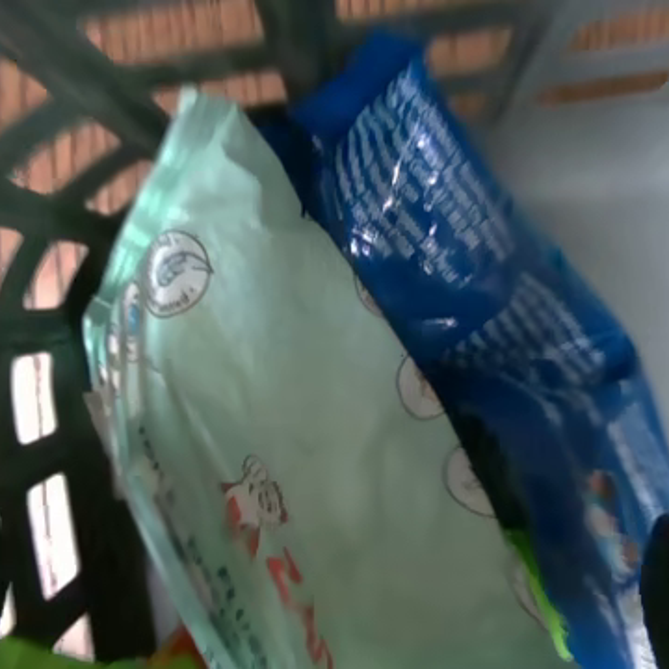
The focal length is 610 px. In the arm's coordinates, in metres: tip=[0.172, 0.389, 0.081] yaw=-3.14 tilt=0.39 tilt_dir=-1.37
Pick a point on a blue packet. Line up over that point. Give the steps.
Blue packet: pixel (500, 279)
Going straight down, the gripper lands at: (310, 548)
Error right in the picture ≈ 0.031 m
Error up in the picture ≈ 0.043 m
Picture right, in the arm's axes = (cos(yaw), sin(yaw)) = (cos(-3.14), sin(-3.14)) = (-1.000, -0.002)
Picture up, in the arm's axes = (-sin(yaw), cos(yaw)) = (0.002, -1.000)
Move = error right × picture right + error up × picture up = 0.031 × (-1.000, -0.002) + 0.043 × (0.002, -1.000) = (-0.031, -0.043) m
Goal = tip + move = (0.172, 0.389) + (-0.031, -0.043) = (0.141, 0.346) m
Length of the move = √((-0.031)² + (-0.043)²) = 0.053 m
Lined up before the move (within 0.02 m)? 0.053 ≥ 0.02, so no
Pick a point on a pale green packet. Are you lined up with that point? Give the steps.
Pale green packet: pixel (314, 463)
Going straight down, the gripper lands at: (310, 548)
Error right in the picture ≈ 0.001 m
Error up in the picture ≈ 0.013 m
Picture right, in the arm's axes = (cos(yaw), sin(yaw)) = (cos(-3.14), sin(-3.14)) = (-1.000, -0.002)
Picture up, in the arm's axes = (-sin(yaw), cos(yaw)) = (0.002, -1.000)
Move = error right × picture right + error up × picture up = 0.001 × (-1.000, -0.002) + 0.013 × (0.002, -1.000) = (-0.001, -0.013) m
Goal = tip + move = (0.172, 0.389) + (-0.001, -0.013) = (0.171, 0.376) m
Length of the move = √((-0.001)² + (-0.013)²) = 0.013 m
Lined up (within 0.02 m)? 0.013 < 0.02, so yes
